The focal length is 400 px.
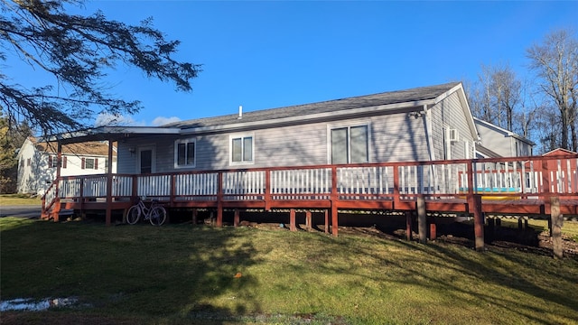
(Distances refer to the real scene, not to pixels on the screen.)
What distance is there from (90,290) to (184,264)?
64.6 inches

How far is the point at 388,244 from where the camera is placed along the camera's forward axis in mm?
8383

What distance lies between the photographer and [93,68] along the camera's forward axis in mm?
6531

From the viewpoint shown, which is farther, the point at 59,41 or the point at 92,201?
the point at 92,201

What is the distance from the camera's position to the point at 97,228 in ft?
36.9

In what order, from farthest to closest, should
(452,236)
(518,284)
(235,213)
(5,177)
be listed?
(5,177), (235,213), (452,236), (518,284)

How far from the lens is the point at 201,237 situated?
9.41 m

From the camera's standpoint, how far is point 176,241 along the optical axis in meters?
9.13

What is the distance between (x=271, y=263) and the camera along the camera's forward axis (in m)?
7.18

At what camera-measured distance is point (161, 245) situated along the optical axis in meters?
8.83

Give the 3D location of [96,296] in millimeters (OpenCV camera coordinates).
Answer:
(-2721, 1892, 5668)

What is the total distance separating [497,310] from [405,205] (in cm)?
400

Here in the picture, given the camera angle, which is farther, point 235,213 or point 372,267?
point 235,213

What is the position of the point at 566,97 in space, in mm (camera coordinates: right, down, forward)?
(25106, -5838, 36312)

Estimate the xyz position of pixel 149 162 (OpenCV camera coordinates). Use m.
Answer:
(-5.57, -0.02, 16.03)

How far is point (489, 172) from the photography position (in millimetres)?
8141

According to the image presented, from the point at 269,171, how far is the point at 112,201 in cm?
530

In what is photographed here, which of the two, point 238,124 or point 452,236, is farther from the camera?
point 238,124

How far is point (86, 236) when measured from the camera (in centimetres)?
995

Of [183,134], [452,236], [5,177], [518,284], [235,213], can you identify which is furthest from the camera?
[5,177]

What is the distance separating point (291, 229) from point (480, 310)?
19.3ft

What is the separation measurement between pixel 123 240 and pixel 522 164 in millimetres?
8789

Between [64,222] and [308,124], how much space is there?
842 centimetres
